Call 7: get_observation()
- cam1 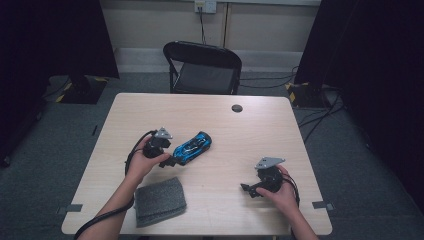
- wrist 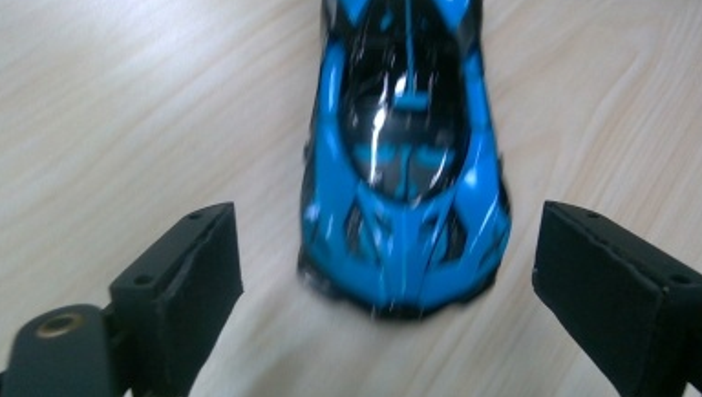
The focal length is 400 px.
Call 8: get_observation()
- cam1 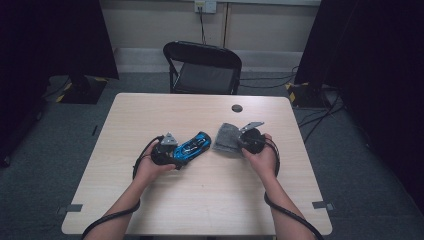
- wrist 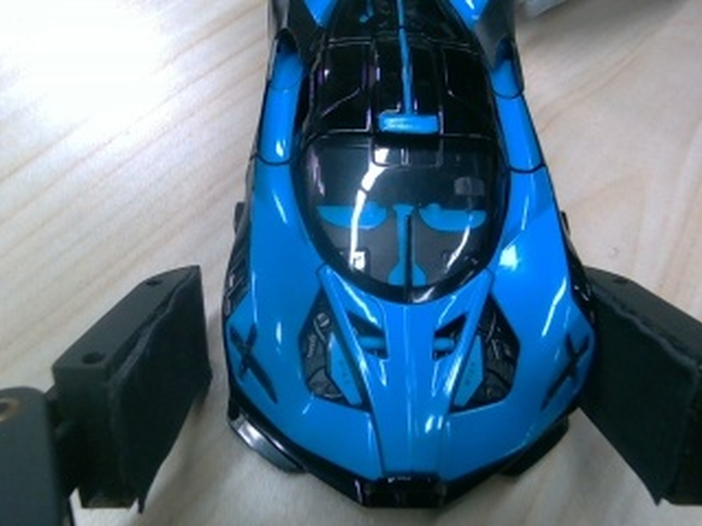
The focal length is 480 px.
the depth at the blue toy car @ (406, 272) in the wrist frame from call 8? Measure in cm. ~7.8 cm
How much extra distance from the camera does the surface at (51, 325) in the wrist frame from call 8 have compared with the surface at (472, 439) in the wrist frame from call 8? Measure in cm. ~2.4 cm
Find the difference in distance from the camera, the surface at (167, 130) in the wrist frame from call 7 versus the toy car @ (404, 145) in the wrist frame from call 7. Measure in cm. ~2.8 cm
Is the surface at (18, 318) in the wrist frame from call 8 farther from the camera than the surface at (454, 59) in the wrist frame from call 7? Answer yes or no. No
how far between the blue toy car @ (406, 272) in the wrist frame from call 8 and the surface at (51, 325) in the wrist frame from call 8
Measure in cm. ~8.3 cm
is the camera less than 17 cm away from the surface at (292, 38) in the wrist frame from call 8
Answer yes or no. Yes
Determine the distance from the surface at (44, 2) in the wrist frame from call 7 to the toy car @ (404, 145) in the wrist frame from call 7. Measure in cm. ~18.6 cm
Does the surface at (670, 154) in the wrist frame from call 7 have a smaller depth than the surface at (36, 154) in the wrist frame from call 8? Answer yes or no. No
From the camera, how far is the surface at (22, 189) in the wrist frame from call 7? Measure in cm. ~14.4 cm
